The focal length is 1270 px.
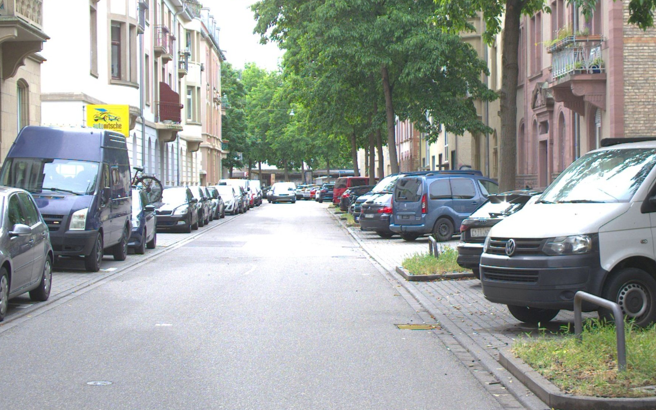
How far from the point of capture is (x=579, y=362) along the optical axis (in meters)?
9.84

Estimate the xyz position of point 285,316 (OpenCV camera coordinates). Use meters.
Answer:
(-0.50, 1.31, 15.07)

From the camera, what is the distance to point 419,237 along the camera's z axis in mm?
35025

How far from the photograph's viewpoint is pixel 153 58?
5367cm

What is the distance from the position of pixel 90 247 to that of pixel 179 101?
40.0 metres

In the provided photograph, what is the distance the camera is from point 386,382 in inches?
389

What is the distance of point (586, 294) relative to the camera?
12114 millimetres

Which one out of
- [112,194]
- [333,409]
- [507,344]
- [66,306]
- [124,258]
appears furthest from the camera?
[124,258]

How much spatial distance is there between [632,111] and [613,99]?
1100 mm

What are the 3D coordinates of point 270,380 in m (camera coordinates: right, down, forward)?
(-0.45, 1.37, 10.00)

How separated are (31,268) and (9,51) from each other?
44.6ft

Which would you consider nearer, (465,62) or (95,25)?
(95,25)

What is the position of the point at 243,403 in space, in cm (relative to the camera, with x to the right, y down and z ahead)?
(-59, 138, 889)

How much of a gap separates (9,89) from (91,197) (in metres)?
6.81

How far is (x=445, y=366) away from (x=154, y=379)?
254 centimetres

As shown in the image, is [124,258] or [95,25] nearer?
[124,258]

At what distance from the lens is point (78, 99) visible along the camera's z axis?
3905 centimetres

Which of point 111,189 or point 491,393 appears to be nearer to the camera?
point 491,393

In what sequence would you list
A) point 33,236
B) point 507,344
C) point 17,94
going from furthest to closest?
point 17,94 → point 33,236 → point 507,344

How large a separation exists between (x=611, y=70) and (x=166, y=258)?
575 inches

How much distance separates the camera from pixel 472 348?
1224cm

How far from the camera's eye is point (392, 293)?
59.9ft

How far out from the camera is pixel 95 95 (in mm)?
39205
